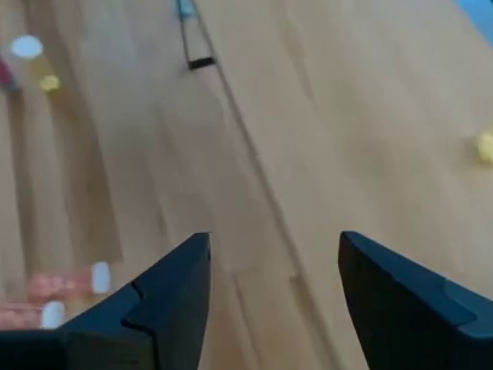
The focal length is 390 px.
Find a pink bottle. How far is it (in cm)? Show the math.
Position in the image: (89, 282)
Edge pixels: (28, 289), (111, 276)
Size in the image = √((111 - 28)² + (289 - 276)²) = 84 px
Physical size ≈ 7.3 cm
Distance from the camera = focal length · physical size / size in the image = 390 · 7.3 / 84 = 33.9 cm
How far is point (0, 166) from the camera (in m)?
0.395
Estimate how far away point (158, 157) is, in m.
0.406
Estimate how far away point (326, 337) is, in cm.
20.4
